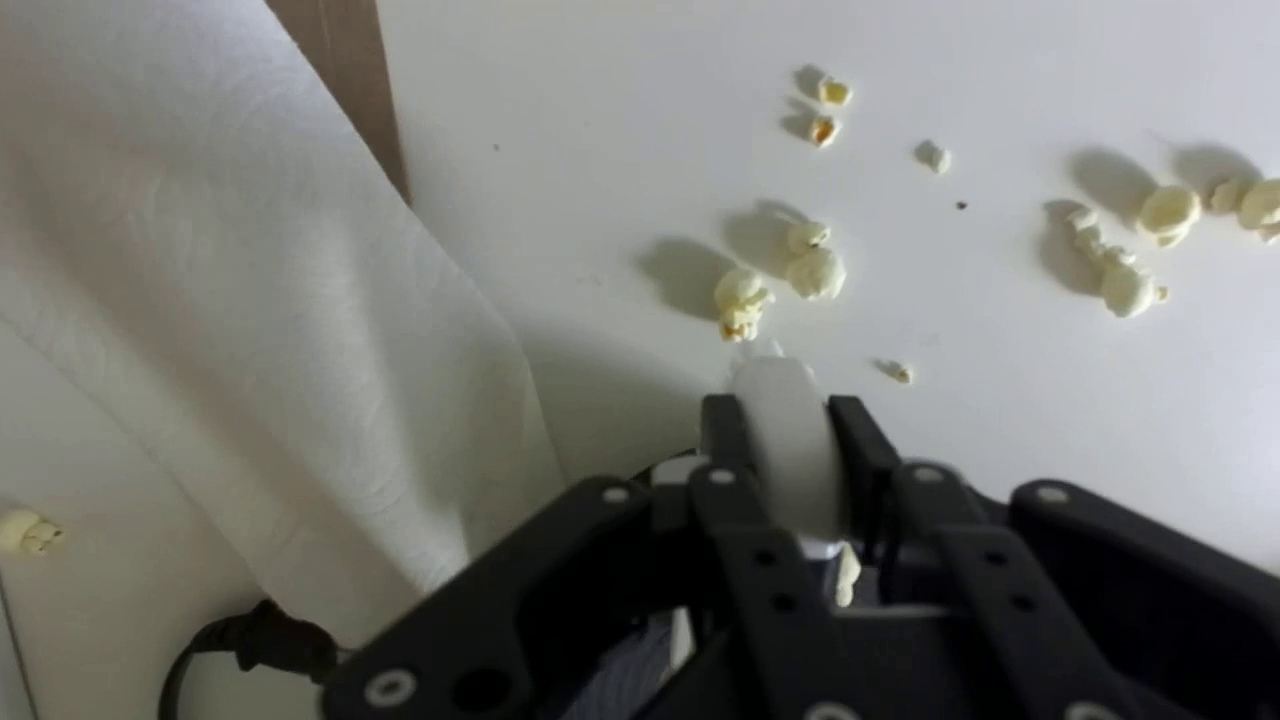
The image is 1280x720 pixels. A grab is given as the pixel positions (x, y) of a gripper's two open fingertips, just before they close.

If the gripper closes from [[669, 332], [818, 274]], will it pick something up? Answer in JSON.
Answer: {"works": false, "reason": "blocked"}

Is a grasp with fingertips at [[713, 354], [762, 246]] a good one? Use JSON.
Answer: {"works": true}

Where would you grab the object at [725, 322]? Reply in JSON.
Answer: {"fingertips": [[718, 374], [769, 228]]}

